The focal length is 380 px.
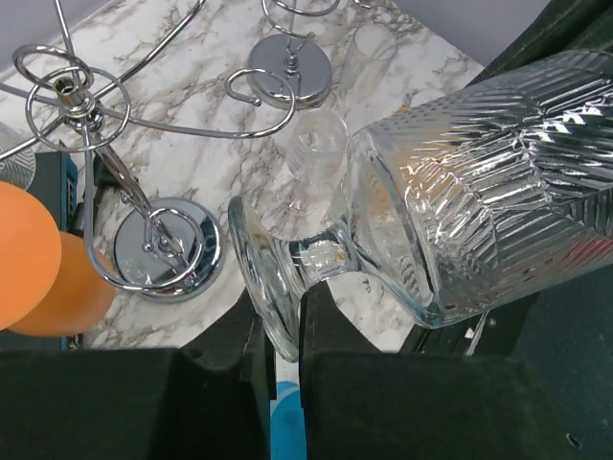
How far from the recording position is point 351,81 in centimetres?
49.8

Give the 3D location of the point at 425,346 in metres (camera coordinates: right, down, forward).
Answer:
(0.170, 0.163, 0.547)

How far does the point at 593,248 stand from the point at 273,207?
0.489 meters

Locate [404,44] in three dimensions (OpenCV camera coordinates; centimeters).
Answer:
(18.4, -36.8, 72.3)

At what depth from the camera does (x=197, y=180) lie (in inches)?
22.06

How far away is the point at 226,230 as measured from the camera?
1.788ft

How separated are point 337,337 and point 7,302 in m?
0.172

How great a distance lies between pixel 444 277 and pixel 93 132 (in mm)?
222

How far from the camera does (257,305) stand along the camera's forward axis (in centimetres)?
10.1

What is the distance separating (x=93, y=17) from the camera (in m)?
0.615

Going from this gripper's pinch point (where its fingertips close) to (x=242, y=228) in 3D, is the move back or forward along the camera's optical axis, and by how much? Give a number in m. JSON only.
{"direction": "back", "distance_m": 0.048}

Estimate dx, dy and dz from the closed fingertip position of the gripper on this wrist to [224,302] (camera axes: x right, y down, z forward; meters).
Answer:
(-0.110, 0.074, 0.365)

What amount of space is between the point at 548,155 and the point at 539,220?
17 mm

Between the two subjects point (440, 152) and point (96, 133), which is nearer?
point (440, 152)

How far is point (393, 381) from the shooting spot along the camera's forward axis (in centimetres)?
3.2

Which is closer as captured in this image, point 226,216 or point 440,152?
point 440,152

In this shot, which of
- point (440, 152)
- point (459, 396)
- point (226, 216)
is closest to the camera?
point (459, 396)

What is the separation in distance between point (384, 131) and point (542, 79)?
0.048 metres

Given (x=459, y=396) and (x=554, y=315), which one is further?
(x=554, y=315)

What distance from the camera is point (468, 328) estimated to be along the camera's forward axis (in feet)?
1.862

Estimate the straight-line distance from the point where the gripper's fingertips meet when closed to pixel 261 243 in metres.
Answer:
0.050

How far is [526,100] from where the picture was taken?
0.339 ft

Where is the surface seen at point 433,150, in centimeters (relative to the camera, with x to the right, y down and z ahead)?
(3.2, -2.2, 9.7)

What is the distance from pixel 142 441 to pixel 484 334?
61.9 centimetres

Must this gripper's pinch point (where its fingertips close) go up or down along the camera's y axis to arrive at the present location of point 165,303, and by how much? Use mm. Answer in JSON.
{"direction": "down", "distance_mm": 73}

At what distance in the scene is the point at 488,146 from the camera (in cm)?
9.6

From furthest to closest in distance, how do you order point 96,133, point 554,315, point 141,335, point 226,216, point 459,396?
1. point 554,315
2. point 226,216
3. point 141,335
4. point 96,133
5. point 459,396
